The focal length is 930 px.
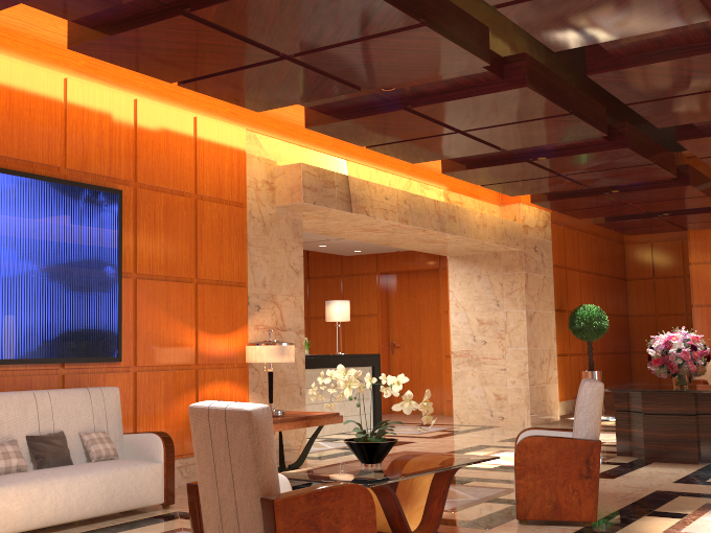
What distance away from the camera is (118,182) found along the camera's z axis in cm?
782

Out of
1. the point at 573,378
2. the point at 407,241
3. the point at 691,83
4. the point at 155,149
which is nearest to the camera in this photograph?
the point at 691,83

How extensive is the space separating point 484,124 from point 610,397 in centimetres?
1203

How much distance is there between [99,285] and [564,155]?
5.44 metres

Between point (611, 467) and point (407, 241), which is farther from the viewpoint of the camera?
point (407, 241)

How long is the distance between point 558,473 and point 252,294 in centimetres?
403

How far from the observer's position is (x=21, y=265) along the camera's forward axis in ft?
22.3

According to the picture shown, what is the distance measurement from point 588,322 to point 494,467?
7.42 meters

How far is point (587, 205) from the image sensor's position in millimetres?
13960

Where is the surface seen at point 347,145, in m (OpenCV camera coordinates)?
(-0.10, -1.45, 11.13)

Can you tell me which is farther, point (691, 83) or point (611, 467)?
point (611, 467)

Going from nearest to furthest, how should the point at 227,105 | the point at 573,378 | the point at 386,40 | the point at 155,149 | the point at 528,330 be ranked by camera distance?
1. the point at 386,40
2. the point at 155,149
3. the point at 227,105
4. the point at 528,330
5. the point at 573,378

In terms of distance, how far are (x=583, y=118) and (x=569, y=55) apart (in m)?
1.16

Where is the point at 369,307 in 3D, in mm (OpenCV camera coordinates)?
(261, 787, 17762)

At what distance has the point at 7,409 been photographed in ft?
20.8

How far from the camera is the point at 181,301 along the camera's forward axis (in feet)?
27.5

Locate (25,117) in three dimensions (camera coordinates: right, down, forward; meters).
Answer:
(-2.54, -1.15, 6.98)

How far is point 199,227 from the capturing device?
8.66 meters

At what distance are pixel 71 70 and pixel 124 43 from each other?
59.8 inches

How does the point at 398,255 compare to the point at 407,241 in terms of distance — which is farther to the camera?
the point at 398,255

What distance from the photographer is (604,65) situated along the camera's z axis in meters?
7.24

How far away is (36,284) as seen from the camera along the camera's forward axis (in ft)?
22.6

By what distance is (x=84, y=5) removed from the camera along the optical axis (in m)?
5.70
